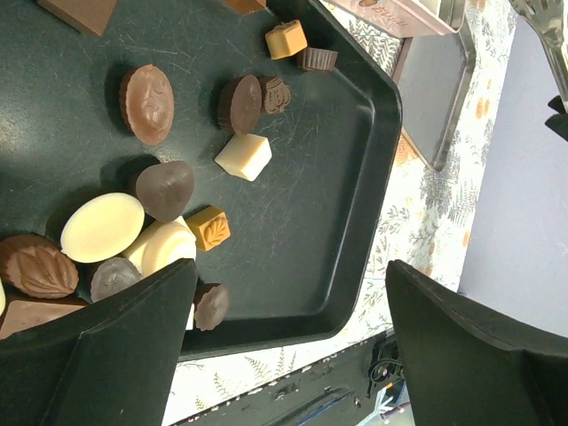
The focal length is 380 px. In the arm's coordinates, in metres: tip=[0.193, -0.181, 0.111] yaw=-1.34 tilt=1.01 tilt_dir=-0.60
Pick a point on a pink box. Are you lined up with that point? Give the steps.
Pink box: at (418, 19)
Going straight down, the gripper lands at: (173, 225)
Gap right in the picture: about 0.230 m
Gap up in the picture: about 0.136 m
Picture right, in the arm's axes = (cos(yaw), sin(yaw)) = (cos(-1.34), sin(-1.34)) = (0.229, -0.973)
Picture up, in the arm's axes = (-sin(yaw), cos(yaw)) = (0.973, 0.229)
Move = gap right * picture right + gap up * picture up = 0.230 * (0.229, -0.973) + 0.136 * (0.973, 0.229) = (0.185, -0.193) m
New position = tip + move = (0.193, -0.181) + (0.185, -0.193) = (0.378, -0.374) m
Distance to move = sqrt(0.185^2 + (-0.193)^2) = 0.267 m
Lined up (within 0.02 m)? 0.267 >= 0.02, so no
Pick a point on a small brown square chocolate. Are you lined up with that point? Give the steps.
Small brown square chocolate: at (89, 19)
Going straight down, the gripper lands at: (173, 225)
Gap right in the picture: about -0.030 m
Gap up in the picture: about 0.095 m
Picture right, in the arm's axes = (cos(yaw), sin(yaw)) = (cos(-1.34), sin(-1.34)) = (0.229, -0.973)
Picture up, in the arm's axes = (-sin(yaw), cos(yaw)) = (0.973, 0.229)
Move = gap right * picture right + gap up * picture up = -0.030 * (0.229, -0.973) + 0.095 * (0.973, 0.229) = (0.086, 0.051) m
New position = tip + move = (0.193, -0.181) + (0.086, 0.051) = (0.279, -0.130) m
Distance to move = sqrt(0.086^2 + 0.051^2) = 0.100 m
Lined up (within 0.02 m)? 0.100 >= 0.02, so no
